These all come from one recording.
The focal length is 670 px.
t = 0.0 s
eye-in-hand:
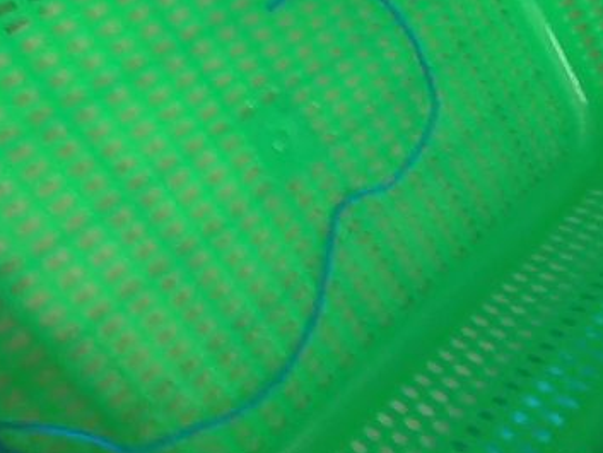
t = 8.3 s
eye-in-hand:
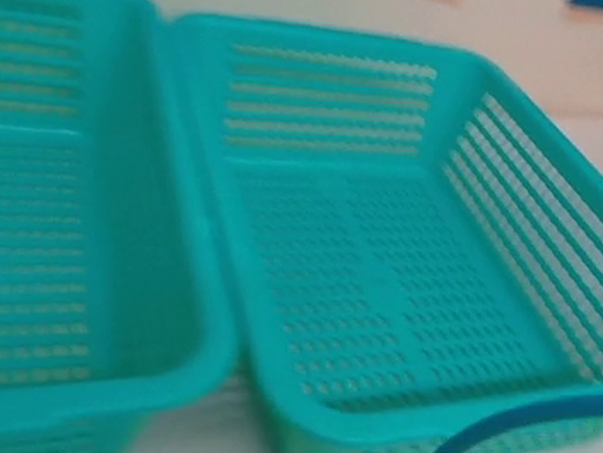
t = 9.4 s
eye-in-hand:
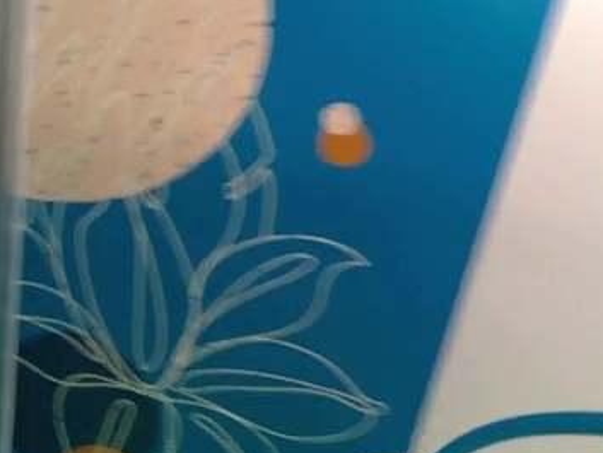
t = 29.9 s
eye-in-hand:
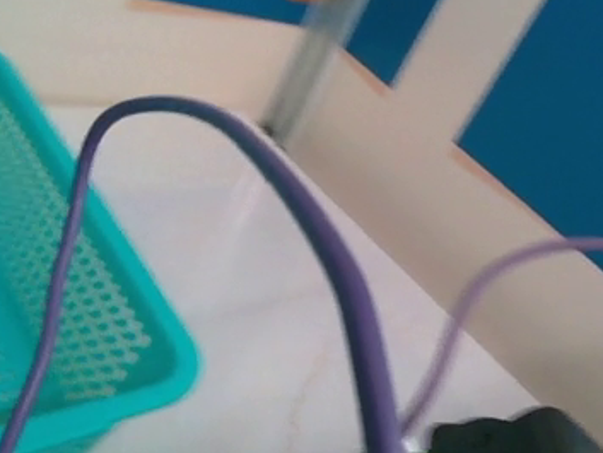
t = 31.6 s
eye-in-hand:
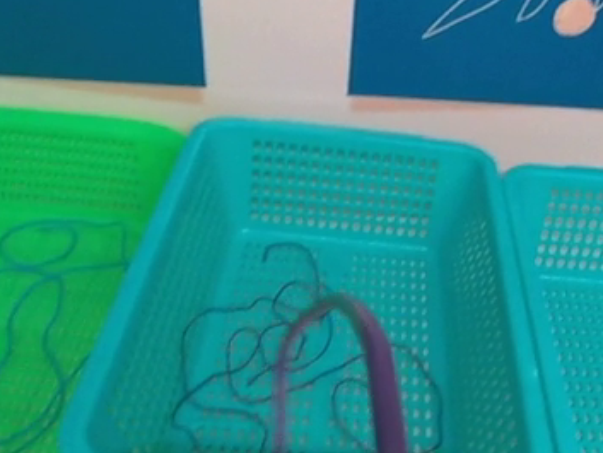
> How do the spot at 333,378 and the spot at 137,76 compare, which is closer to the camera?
Checking the spot at 333,378 against the spot at 137,76, the one with less depth is the spot at 333,378.
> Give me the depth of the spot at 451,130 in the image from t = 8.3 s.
From the lens, the spot at 451,130 in the image from t = 8.3 s is about 552 mm away.
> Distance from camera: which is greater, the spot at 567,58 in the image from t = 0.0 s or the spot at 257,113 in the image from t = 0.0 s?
Between the spot at 567,58 in the image from t = 0.0 s and the spot at 257,113 in the image from t = 0.0 s, the greater distance from the camera belongs to the spot at 567,58 in the image from t = 0.0 s.
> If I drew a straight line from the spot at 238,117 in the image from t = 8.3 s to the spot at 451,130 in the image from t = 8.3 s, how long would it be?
The spot at 238,117 in the image from t = 8.3 s and the spot at 451,130 in the image from t = 8.3 s are 175 mm apart.
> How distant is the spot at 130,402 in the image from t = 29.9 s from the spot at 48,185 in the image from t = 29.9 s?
The segment joining the spot at 48,185 in the image from t = 29.9 s and the spot at 130,402 in the image from t = 29.9 s has a length of 190 mm.
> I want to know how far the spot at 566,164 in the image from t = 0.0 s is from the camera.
The camera is separated from the spot at 566,164 in the image from t = 0.0 s by 315 mm.
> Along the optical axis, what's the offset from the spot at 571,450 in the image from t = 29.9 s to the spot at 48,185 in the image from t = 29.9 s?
The spot at 48,185 in the image from t = 29.9 s is more remote from the camera than the spot at 571,450 in the image from t = 29.9 s by 261 mm.
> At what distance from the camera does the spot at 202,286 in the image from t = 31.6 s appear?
The distance between the camera and the spot at 202,286 in the image from t = 31.6 s comes out to 553 mm.
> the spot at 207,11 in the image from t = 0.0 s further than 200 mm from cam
yes
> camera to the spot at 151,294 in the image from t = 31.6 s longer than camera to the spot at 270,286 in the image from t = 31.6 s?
no
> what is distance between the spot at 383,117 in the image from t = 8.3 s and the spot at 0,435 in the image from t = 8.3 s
Straight-line distance, the spot at 383,117 in the image from t = 8.3 s to the spot at 0,435 in the image from t = 8.3 s: 399 mm.
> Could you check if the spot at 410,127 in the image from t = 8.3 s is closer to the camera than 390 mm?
no
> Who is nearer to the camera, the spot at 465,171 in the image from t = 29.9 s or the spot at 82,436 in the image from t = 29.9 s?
Comparing the spot at 465,171 in the image from t = 29.9 s with the spot at 82,436 in the image from t = 29.9 s, the nearer to the camera is the spot at 82,436 in the image from t = 29.9 s.
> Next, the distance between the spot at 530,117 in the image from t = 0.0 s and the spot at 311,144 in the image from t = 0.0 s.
Straight-line distance, the spot at 530,117 in the image from t = 0.0 s to the spot at 311,144 in the image from t = 0.0 s: 116 mm.
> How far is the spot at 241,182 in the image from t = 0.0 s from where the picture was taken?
The spot at 241,182 in the image from t = 0.0 s sits 249 mm from the camera.
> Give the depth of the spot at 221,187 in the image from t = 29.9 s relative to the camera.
Along the camera's viewing axis, the spot at 221,187 in the image from t = 29.9 s is 722 mm out.
